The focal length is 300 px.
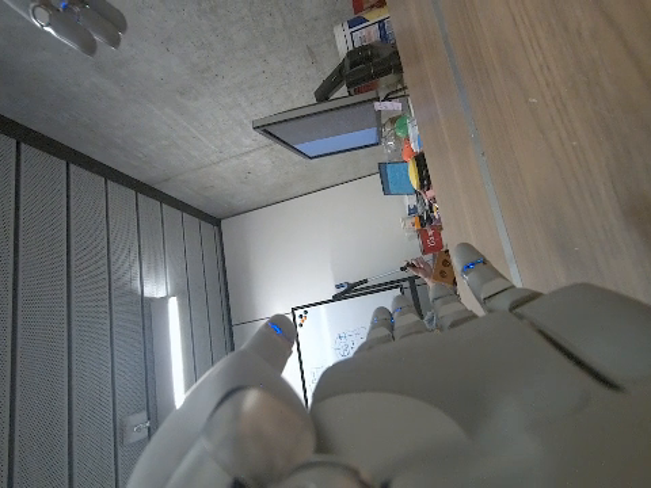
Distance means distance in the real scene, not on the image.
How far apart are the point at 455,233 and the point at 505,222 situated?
19.5 cm

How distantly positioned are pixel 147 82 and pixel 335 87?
82.0cm

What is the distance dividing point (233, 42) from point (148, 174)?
1.064m

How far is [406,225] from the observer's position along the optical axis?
218.6cm

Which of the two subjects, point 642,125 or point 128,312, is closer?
point 642,125

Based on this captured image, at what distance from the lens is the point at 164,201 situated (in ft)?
6.970

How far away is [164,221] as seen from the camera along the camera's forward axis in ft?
6.809

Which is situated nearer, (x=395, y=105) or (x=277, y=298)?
(x=395, y=105)

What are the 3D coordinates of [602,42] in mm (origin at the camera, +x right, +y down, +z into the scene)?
(110, -73, 121)

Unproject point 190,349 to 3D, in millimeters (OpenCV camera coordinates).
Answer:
(-904, 653, 2003)

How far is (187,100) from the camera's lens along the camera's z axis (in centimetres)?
141.2

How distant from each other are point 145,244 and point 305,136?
4.472 ft

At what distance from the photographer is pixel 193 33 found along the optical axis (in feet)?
3.689

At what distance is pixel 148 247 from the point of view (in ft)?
6.183

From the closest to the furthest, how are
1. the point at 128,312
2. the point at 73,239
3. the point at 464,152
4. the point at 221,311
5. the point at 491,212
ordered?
the point at 491,212, the point at 464,152, the point at 73,239, the point at 128,312, the point at 221,311

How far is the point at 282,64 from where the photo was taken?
1.323 metres

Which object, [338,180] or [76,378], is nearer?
[76,378]

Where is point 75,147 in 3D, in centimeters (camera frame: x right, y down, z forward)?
(-126.2, -44.6, 156.1)

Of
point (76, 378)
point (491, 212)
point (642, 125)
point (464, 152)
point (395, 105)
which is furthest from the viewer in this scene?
point (76, 378)

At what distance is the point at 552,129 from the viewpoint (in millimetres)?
163

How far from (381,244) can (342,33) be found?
1537mm

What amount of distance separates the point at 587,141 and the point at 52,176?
1931 millimetres

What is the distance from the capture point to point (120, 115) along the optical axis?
4.674 feet
